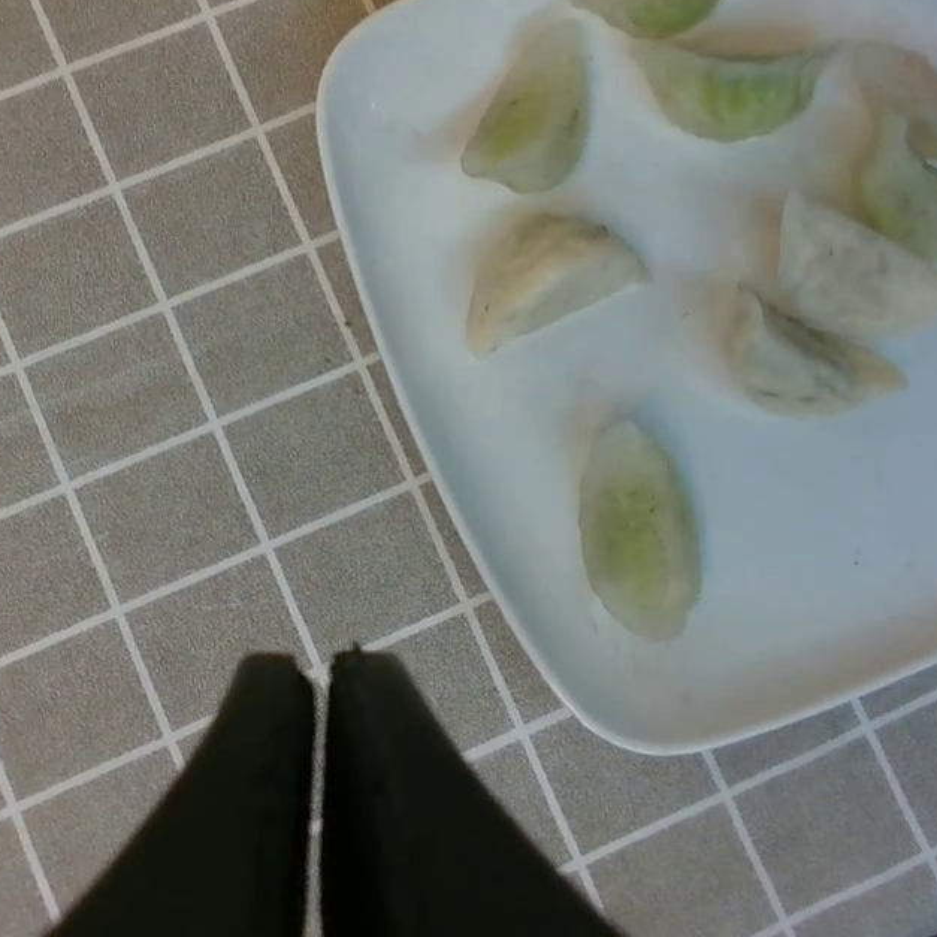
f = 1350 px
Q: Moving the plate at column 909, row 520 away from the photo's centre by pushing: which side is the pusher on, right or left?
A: left
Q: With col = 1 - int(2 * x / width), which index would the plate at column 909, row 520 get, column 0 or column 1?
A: column 0
